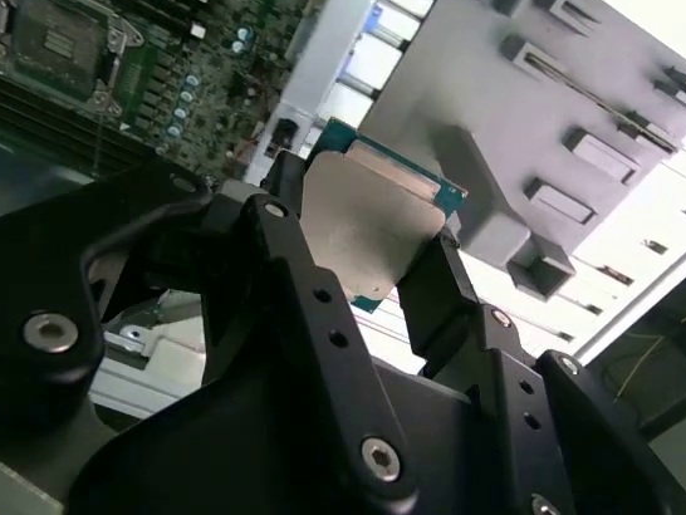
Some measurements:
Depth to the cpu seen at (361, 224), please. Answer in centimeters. Depth: 14.3 cm.
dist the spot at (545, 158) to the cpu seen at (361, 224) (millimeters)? Around 296 mm.
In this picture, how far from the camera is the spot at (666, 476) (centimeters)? That's 9.2 cm.
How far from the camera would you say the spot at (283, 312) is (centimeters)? Somewhere near 8.3 cm.
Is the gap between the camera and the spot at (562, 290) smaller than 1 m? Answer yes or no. yes
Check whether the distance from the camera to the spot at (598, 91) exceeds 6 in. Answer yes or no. yes
